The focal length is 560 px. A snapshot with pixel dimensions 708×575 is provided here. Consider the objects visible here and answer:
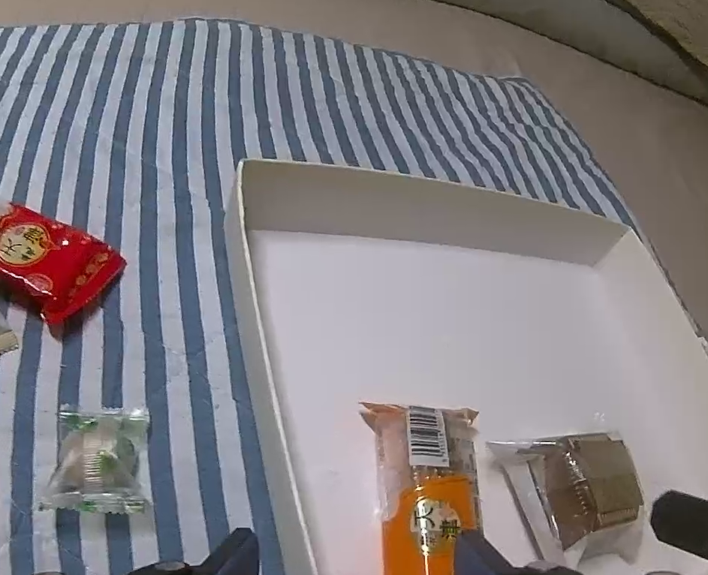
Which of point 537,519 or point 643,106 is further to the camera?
point 643,106

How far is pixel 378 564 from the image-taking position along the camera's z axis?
22.8cm

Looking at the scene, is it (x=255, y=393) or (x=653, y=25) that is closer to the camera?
(x=255, y=393)

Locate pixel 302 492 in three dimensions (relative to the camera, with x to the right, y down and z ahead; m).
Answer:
(-0.024, 0.092, 0.240)

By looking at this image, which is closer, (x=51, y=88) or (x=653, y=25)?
(x=51, y=88)

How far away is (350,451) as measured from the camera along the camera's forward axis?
0.262 m

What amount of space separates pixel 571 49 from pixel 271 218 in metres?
0.886

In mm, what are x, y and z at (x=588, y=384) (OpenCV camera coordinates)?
(162, 62, 359)

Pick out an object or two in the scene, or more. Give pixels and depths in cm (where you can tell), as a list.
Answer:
- white tray (250,269)
- green-white candy (100,461): 19.8 cm
- clear-wrapped brown cake (588,487)
- red packet (47,258): 26.0 cm
- orange packet (430,540): 21.2 cm

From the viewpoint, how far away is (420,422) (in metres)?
0.247

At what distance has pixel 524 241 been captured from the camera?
415mm

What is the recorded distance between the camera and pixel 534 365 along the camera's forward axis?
0.350m

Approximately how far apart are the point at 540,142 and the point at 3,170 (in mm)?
483

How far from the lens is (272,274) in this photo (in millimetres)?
319

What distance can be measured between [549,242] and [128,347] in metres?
0.315

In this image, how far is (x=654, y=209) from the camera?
2.042 ft

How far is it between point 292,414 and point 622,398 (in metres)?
0.244

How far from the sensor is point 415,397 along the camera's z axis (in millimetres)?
297
